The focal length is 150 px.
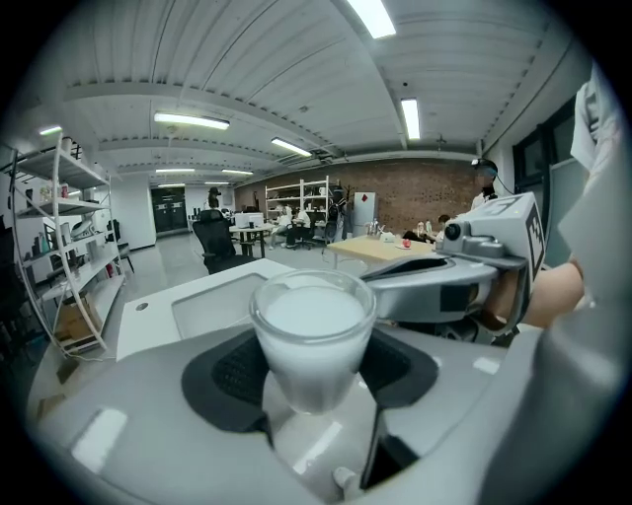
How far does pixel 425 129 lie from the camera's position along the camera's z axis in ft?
5.178

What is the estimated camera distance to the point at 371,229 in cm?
125.3

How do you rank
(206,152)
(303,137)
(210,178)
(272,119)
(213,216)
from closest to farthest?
1. (213,216)
2. (272,119)
3. (303,137)
4. (206,152)
5. (210,178)

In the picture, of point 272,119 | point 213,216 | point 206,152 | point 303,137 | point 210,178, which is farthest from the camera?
point 210,178

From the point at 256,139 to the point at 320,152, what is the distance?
4.589 ft

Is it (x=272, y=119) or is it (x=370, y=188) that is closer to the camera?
(x=272, y=119)

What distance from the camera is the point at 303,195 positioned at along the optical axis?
3.503 meters

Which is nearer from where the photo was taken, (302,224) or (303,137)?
(303,137)

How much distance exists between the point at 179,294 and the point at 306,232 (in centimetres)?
270.2

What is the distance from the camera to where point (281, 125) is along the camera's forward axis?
174.7cm

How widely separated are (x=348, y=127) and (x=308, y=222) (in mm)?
1840

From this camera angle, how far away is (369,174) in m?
2.850

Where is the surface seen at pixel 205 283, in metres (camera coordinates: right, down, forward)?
(-0.372, 0.108, 0.434)

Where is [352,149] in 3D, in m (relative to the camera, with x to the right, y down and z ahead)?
(0.809, -2.273, 2.871)

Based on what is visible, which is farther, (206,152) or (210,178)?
(210,178)

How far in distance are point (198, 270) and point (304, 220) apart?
2.070 meters

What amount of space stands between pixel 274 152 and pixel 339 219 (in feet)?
7.622

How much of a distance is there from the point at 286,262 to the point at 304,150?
2063 millimetres

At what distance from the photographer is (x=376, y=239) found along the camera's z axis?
1.228 m

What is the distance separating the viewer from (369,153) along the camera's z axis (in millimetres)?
2536

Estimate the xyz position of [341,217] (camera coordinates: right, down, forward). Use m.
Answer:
(0.469, -0.629, 2.658)

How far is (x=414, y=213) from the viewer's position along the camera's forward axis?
8.351ft

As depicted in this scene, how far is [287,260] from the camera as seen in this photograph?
245.9 cm
